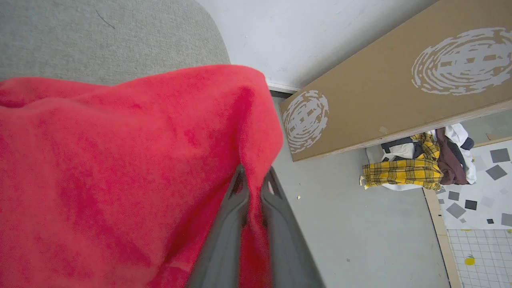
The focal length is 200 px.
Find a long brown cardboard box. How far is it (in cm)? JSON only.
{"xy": [400, 79], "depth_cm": 42.7}
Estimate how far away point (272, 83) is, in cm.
68.5
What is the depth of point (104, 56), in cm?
15.9
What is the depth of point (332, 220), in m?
0.744
